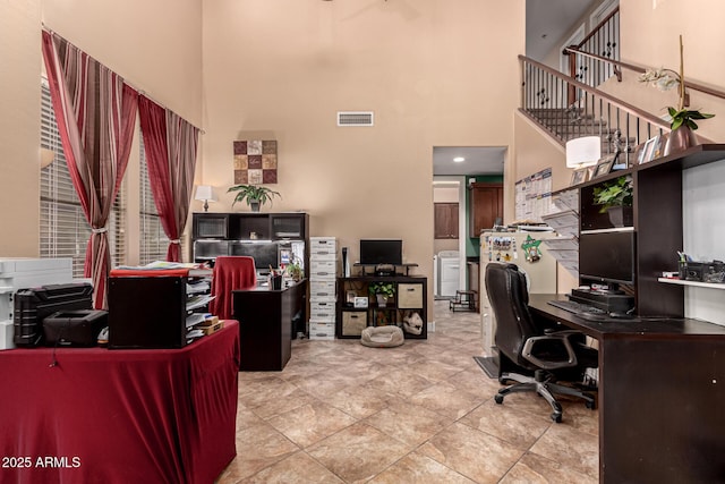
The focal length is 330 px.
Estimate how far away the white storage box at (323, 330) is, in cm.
479.3
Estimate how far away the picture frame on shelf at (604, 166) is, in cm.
246.1
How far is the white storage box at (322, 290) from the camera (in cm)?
480.5
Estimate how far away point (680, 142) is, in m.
1.898
